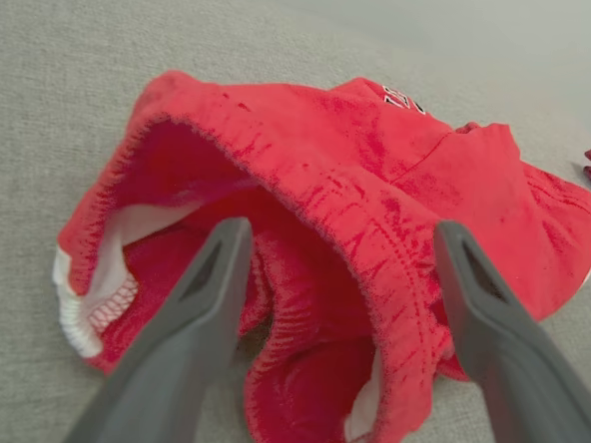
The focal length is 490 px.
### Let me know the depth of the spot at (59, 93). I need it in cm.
23.2

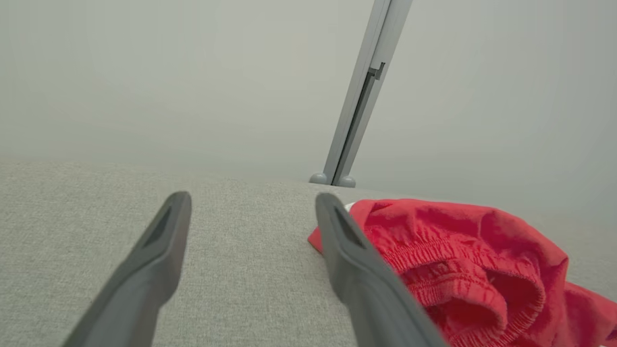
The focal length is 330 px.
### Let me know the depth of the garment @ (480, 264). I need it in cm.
24.8

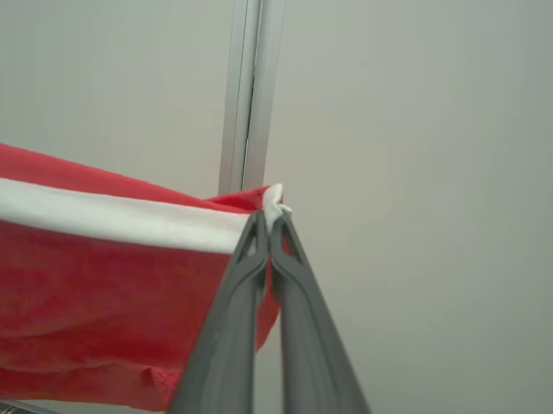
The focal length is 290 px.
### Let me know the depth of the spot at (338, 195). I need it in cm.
45.3

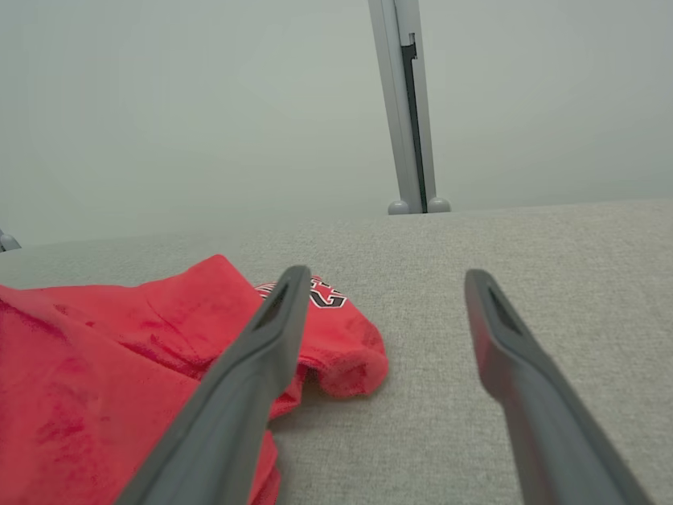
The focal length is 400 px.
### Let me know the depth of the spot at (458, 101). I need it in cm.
58.3

